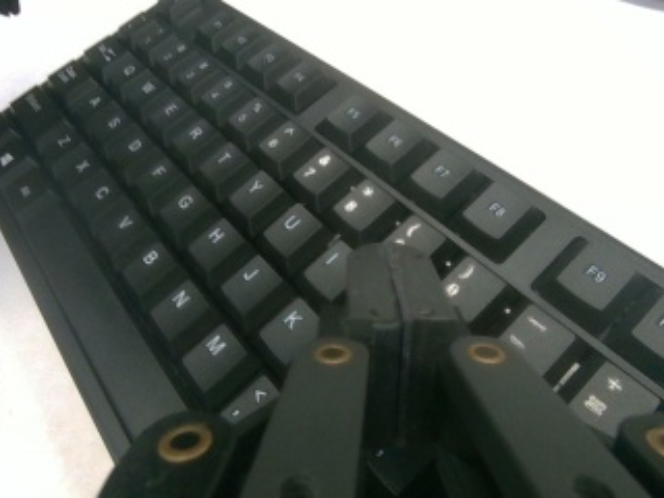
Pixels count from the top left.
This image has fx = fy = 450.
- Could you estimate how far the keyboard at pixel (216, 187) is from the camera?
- 5.7 in
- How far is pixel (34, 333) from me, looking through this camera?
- 6.2 in
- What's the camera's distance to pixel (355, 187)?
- 5.2 in
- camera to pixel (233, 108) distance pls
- 6.4 in
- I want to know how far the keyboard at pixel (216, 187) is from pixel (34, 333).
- 3.3 in
